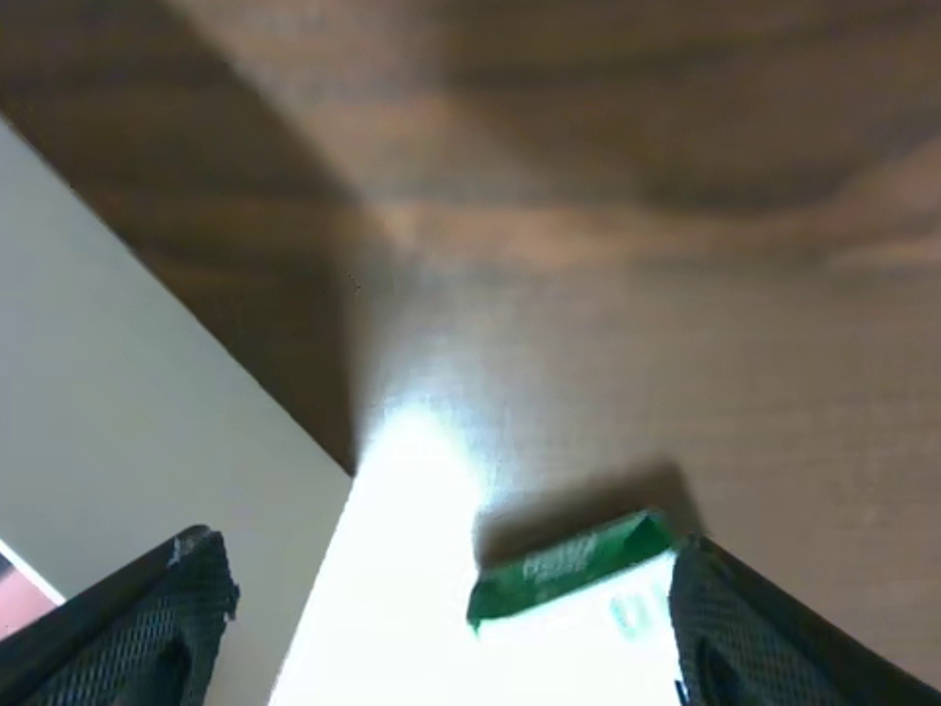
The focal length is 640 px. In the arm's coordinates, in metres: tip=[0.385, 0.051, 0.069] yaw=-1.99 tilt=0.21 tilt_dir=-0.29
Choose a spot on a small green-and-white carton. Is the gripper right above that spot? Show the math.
Small green-and-white carton: pixel (575, 559)
Spot straight below the gripper: (451, 414)
Gap right in the picture ≈ 0.033 m
Gap up in the picture ≈ -0.034 m
Picture right, in the arm's axes = (cos(yaw), sin(yaw)) = (cos(-1.99), sin(-1.99)) = (-0.407, -0.913)
Picture up, in the arm's axes = (-sin(yaw), cos(yaw)) = (0.913, -0.407)
Move = gap right × picture right + gap up × picture up = 0.033 × (-0.407, -0.913) + (-0.034) × (0.913, -0.407) = (-0.044, -0.016) m
Target = tip + move = (0.385, 0.051) + (-0.044, -0.016) = (0.341, 0.035) m
Length of the move = √((-0.044)² + (-0.016)²) = 0.047 m
Lined up (within 0.02 m)? 0.047 ≥ 0.02, so no
